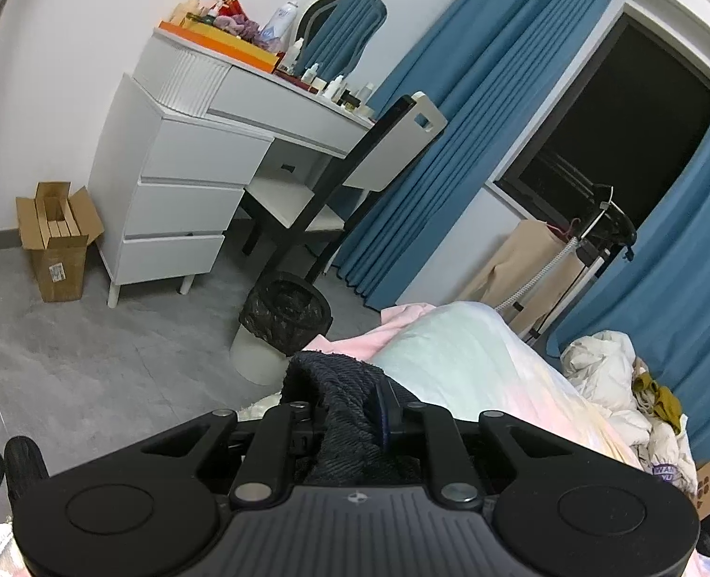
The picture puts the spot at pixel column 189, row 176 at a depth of 0.82 metres.
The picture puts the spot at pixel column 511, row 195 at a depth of 1.58 metres.
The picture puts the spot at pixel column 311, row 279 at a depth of 1.49 metres.
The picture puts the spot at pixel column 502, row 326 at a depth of 0.57 metres.
